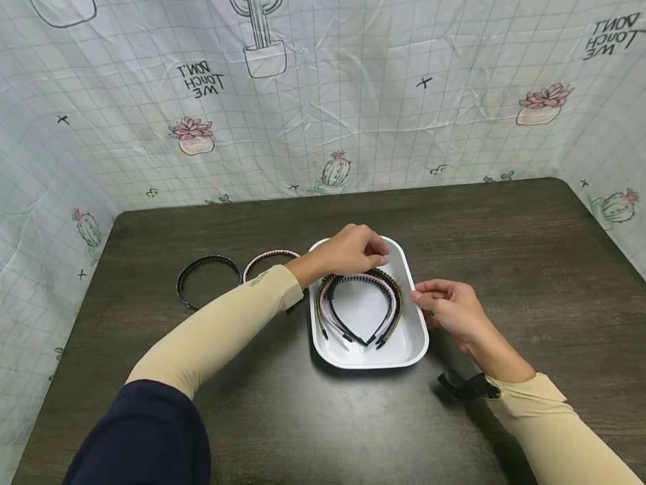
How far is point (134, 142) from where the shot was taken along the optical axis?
57.2 centimetres

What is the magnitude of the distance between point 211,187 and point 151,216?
0.167 m

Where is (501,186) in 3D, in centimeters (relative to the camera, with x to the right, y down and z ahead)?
(38.2, -13.3, 74.5)

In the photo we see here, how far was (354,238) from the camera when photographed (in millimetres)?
477

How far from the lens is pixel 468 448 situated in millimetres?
453

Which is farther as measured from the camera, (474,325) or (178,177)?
(178,177)

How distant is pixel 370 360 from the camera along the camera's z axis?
49.6cm

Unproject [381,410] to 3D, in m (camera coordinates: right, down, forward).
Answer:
(0.083, 0.265, 0.475)

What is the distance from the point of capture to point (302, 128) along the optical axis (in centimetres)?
58.3

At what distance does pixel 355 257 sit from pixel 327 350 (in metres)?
0.174

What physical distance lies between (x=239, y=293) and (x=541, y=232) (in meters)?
0.591

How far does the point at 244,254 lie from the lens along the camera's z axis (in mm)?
636

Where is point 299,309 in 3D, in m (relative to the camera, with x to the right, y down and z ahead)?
(-0.042, 0.129, 0.566)

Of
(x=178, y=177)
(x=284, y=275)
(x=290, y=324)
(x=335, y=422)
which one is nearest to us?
(x=284, y=275)

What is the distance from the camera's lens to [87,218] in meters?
0.603

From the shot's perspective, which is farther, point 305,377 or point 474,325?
point 305,377

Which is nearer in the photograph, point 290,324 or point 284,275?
point 284,275

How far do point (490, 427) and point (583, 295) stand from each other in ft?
0.982

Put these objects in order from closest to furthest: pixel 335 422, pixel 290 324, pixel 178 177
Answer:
pixel 335 422 → pixel 290 324 → pixel 178 177

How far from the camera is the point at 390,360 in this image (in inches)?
19.61

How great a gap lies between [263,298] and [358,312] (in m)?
0.238

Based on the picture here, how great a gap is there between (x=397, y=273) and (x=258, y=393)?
1.028 feet

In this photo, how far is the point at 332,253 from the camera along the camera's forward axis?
45.6 centimetres
